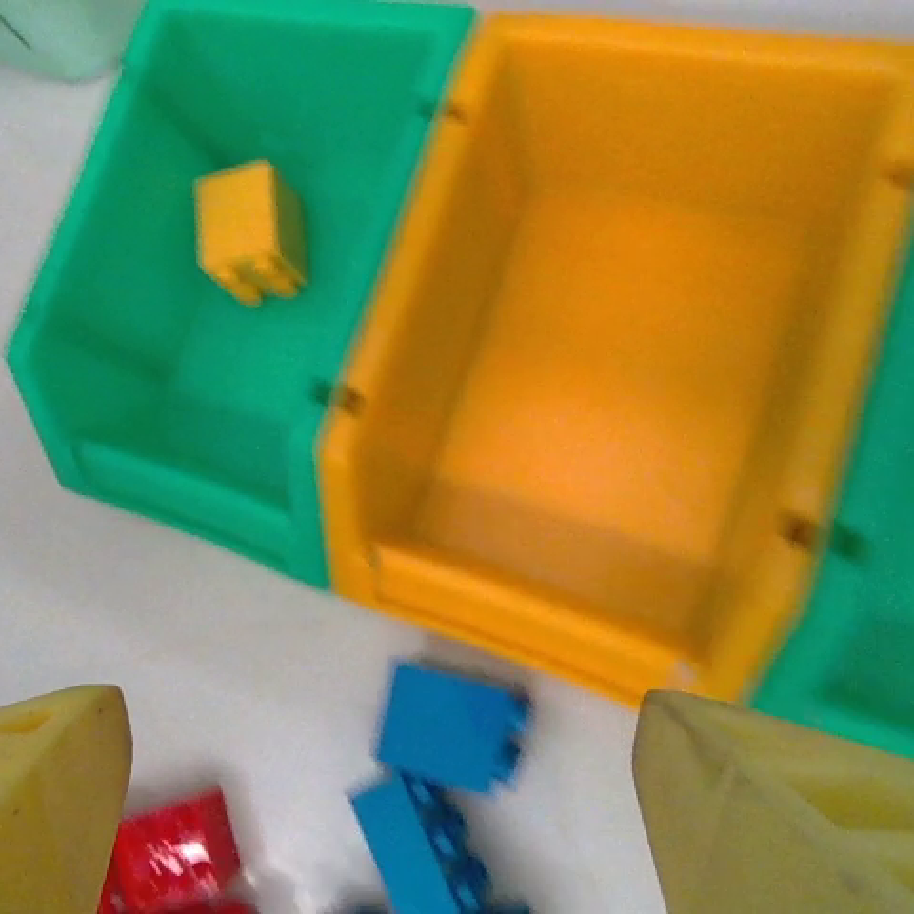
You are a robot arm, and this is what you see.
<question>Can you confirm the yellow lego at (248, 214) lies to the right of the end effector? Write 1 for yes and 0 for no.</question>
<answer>0</answer>
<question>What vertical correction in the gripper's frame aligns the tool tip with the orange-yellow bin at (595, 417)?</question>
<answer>3.2 cm down</answer>
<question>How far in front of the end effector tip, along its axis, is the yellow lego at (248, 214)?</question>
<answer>22.1 cm</answer>
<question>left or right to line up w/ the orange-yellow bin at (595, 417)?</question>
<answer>Right</answer>
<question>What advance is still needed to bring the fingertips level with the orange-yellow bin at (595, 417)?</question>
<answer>16.9 cm</answer>
